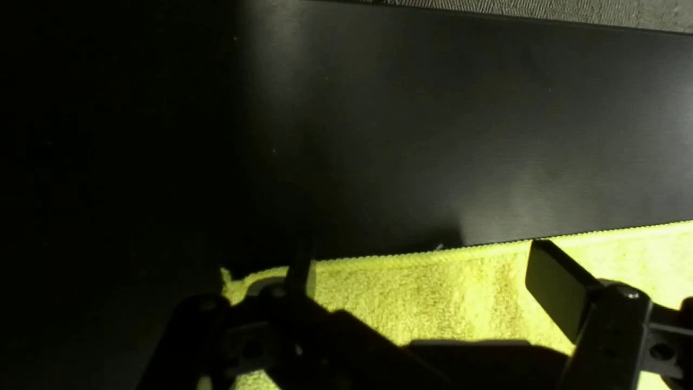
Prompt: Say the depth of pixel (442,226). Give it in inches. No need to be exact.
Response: 7

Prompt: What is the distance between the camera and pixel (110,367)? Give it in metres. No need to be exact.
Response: 0.16

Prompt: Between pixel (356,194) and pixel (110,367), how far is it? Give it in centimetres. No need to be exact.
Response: 13

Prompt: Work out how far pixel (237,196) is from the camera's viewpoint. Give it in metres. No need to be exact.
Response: 0.17

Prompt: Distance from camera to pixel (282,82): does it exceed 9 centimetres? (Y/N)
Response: Y.

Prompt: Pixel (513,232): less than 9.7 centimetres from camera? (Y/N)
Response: N.

